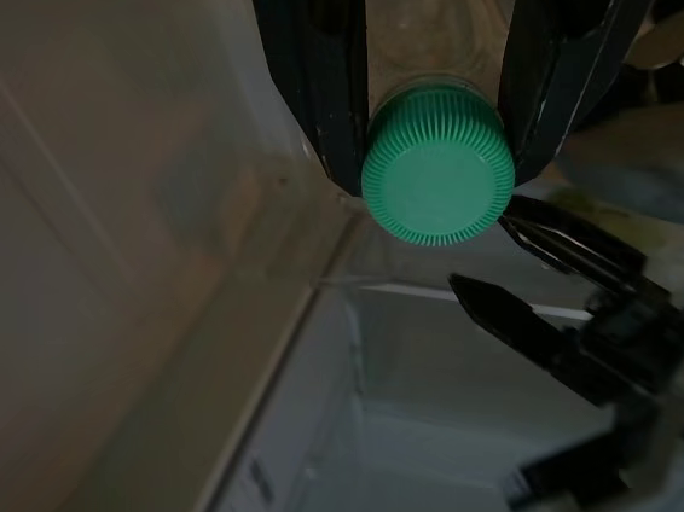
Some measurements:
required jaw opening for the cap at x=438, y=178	27 millimetres.
